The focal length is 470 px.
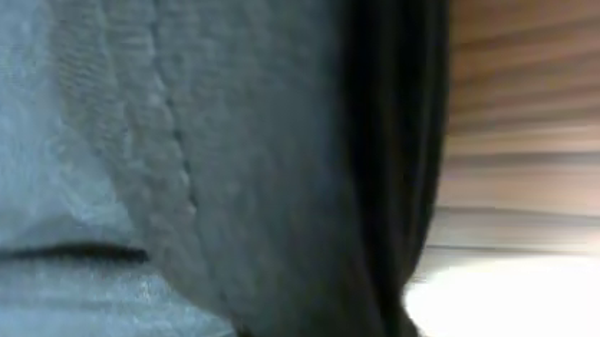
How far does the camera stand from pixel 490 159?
2.52 inches

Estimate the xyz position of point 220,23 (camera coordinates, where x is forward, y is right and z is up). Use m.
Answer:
(0.072, -0.012, 0.023)

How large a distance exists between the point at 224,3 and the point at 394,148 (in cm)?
3.4

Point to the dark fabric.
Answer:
[68,121]

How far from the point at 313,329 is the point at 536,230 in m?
0.04

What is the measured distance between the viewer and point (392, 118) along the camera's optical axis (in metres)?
0.07

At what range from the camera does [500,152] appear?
0.206 ft

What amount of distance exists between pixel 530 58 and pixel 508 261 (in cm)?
3.6

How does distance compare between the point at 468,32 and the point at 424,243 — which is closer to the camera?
the point at 468,32

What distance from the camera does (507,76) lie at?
5.6cm

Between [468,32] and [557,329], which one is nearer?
[468,32]

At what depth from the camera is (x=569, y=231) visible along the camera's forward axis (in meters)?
0.07

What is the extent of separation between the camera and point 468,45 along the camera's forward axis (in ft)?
0.18

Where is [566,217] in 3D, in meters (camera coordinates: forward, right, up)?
(0.066, 0.038, -0.007)

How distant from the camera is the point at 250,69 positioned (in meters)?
0.07

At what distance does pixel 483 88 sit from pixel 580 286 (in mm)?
39

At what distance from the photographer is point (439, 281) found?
0.277 feet
